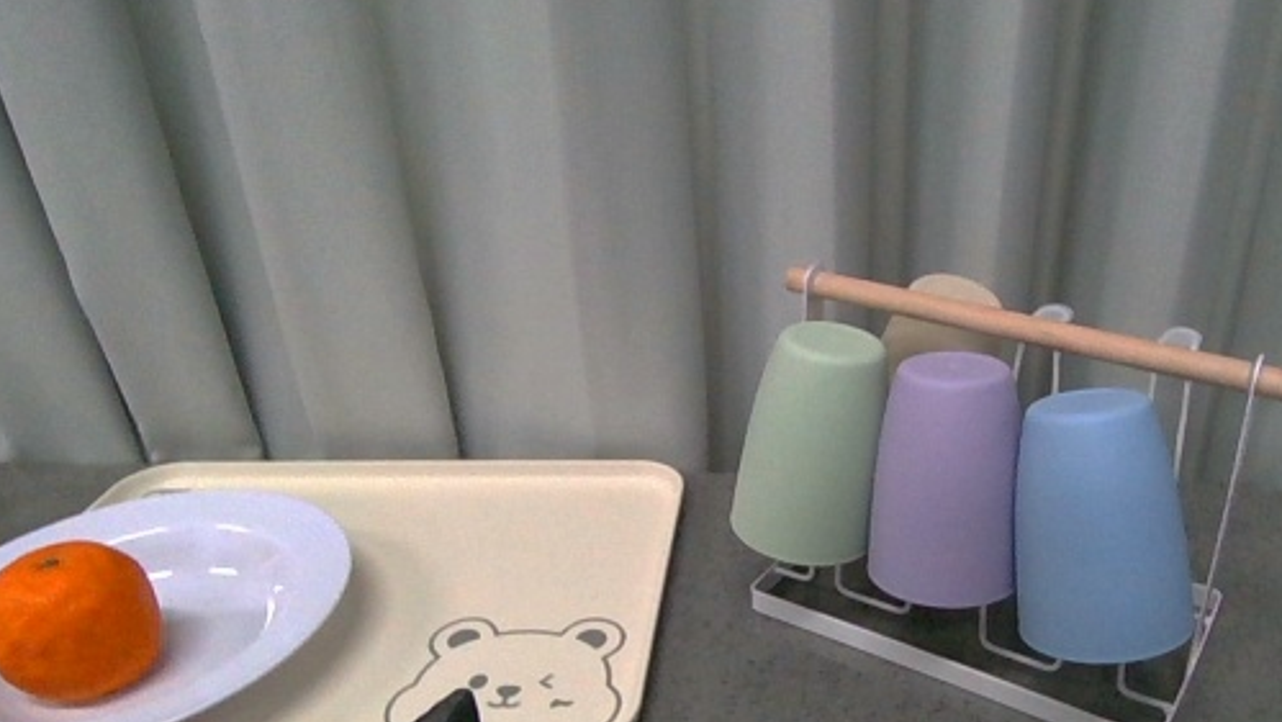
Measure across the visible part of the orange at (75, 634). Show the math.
True span ≈ 8.0 cm
Opposite edges: (41, 548), (101, 698)
Span in the image = √((101 − 41)² + (698 − 548)²) = 162 px
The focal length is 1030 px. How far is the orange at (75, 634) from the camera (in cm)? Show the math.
Distance from the camera = focal length × true span ÷ span in the image = 1030 × 8.0 ÷ 162 = 50.9 cm
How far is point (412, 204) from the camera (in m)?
0.64
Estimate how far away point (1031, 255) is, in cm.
65.8
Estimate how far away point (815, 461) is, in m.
0.50
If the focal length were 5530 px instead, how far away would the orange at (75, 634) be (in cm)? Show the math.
Distance from the camera = focal length × true span ÷ span in the image = 5530 × 8.0 ÷ 162 = 273.1 cm
